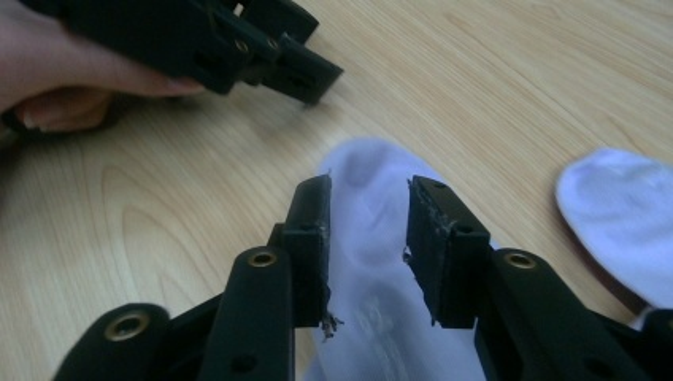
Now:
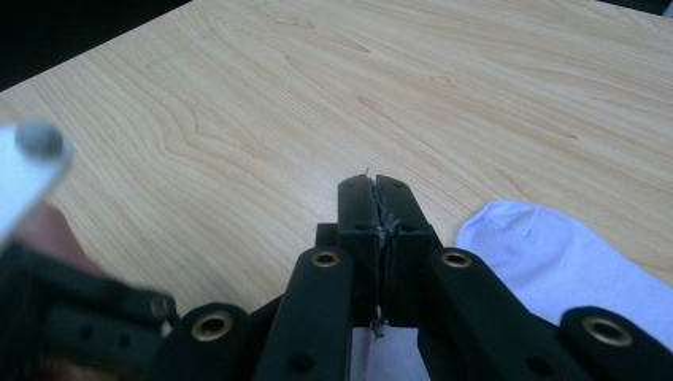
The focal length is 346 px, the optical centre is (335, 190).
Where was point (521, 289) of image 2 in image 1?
[638, 248]
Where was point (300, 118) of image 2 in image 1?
[376, 25]
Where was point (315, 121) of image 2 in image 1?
[392, 31]
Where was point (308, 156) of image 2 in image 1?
[383, 67]
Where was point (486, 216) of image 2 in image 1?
[595, 163]
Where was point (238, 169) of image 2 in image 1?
hidden
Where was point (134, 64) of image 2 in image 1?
out of view
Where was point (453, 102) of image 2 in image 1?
[557, 35]
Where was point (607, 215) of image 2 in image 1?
out of view
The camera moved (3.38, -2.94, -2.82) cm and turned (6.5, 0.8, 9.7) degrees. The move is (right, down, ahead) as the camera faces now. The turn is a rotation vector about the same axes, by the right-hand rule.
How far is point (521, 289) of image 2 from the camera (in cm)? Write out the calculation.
Same point in image 1: (638, 248)
Lens distortion: small
Corrected for the turn = (638, 248) rotated by (-6.5, -0.8, -9.7) degrees = (643, 236)
Parallax in x = 643 − 521 = 122 px
Pixels from centre = 643 − 335 = 308 px
Depth = (focal length × move right − pixels from centre × move ahead) ÷ parallax = (346 × 3.38 − 308 × (-2.82)) ÷ 122 = (1169.48 − (-868.56)) ÷ 122 = 2038.04 ÷ 122 = 16.7 cm
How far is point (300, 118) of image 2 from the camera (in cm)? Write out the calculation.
Same point in image 1: (376, 25)
Lens distortion: small
Corrected for the turn = (376, 25) rotated by (-6.5, -0.8, -9.7) degrees = (346, 67)
Parallax in y = 67 − 118 = -51 px
Pixels from centre = 67 − 190 = -123 px
Depth = (focal length × move down − pixels from centre × move ahead) ÷ parallax = (346 × (-2.94) − (-123) × (-2.82)) ÷ (-51) = (-1017.24 − 346.86) ÷ (-51) = -1364.1 ÷ (-51) = 26.7 cm
